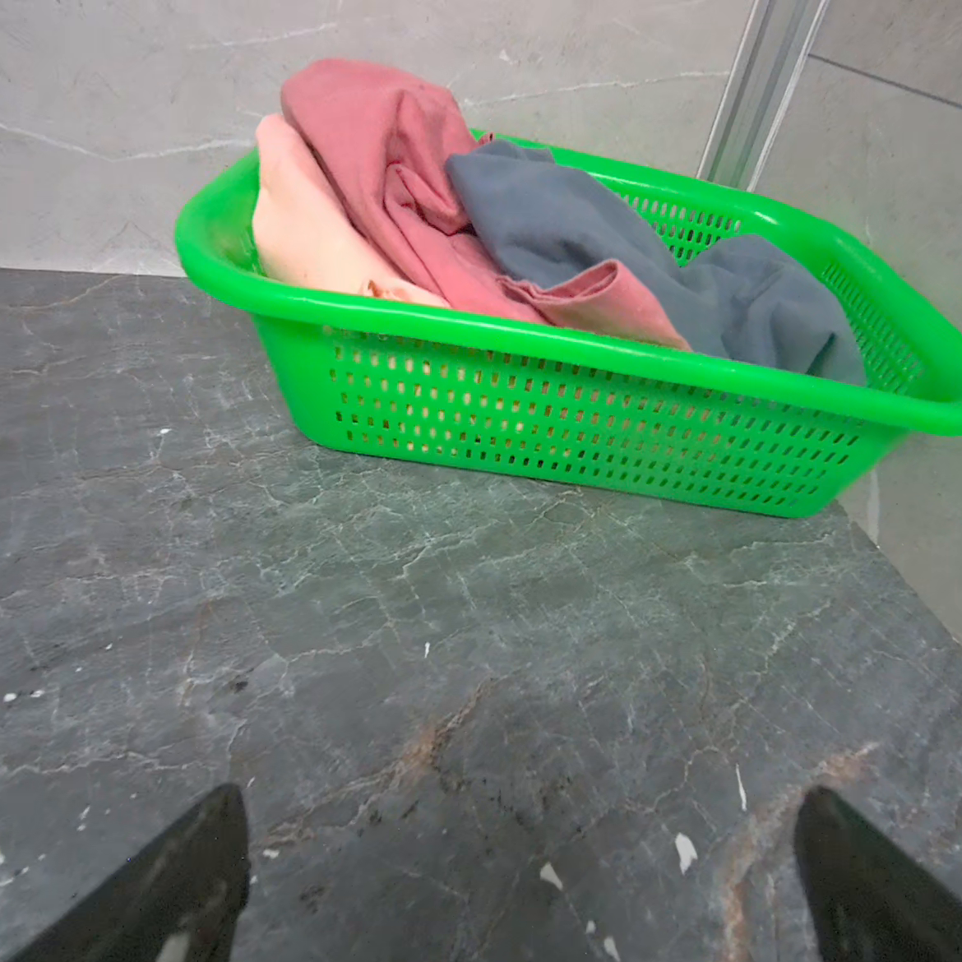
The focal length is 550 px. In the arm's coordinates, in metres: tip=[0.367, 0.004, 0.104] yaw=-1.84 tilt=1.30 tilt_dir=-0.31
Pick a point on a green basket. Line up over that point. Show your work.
Green basket: at (404, 381)
Going straight down, the gripper lands at: (461, 945)
Error right in the image ≈ -0.045 m
Error up in the image ≈ 0.171 m
Image right, in the arm's axes = (cos(yaw), sin(yaw)) = (cos(-1.84), sin(-1.84)) = (-0.266, -0.964)
Image up, in the arm's axes = (-sin(yaw), cos(yaw)) = (0.964, -0.266)
Move = error right × image right + error up × image up = -0.045 × (-0.266, -0.964) + 0.171 × (0.964, -0.266) = (0.177, -0.002) m
Target = tip + move = (0.367, 0.004) + (0.177, -0.002) = (0.544, 0.002) m
Distance to move = √(0.177² + (-0.002)²) = 0.177 m
Lined up to begin with (within 0.02 m)? 0.177 ≥ 0.02, so no
